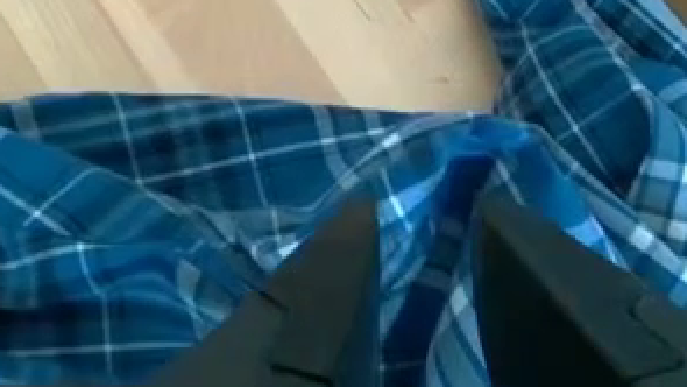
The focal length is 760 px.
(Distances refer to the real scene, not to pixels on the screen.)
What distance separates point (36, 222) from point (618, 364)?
7.02 inches

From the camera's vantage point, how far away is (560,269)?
8.1 cm

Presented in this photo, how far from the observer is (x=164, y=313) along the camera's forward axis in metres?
0.20

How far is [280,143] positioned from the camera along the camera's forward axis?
0.839 ft

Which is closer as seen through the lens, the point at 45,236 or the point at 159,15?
the point at 45,236

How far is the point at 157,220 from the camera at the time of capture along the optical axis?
215 mm

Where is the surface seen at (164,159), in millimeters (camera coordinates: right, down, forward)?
(-58, -11, 246)

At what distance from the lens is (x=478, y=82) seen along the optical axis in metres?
0.31

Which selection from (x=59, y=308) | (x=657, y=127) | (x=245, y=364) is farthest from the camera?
(x=657, y=127)

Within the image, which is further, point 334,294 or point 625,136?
point 625,136

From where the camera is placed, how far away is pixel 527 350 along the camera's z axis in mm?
87

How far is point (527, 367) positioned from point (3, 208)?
6.46 inches

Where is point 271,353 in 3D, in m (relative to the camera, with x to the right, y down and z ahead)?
(-0.006, 0.013, 0.064)

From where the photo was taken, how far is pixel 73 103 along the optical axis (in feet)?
0.80

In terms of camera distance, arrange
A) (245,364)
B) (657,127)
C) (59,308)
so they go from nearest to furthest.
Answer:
(245,364), (59,308), (657,127)

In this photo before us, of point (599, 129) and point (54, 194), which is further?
point (599, 129)

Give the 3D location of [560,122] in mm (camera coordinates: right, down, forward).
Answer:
(81, -27, 280)

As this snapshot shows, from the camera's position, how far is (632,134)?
10.56 inches

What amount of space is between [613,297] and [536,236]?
17 mm

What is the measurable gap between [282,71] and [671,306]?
9.01 inches

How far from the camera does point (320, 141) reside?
10.17 inches

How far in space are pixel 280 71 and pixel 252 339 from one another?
22.8cm

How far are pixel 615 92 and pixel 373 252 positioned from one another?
0.20 metres
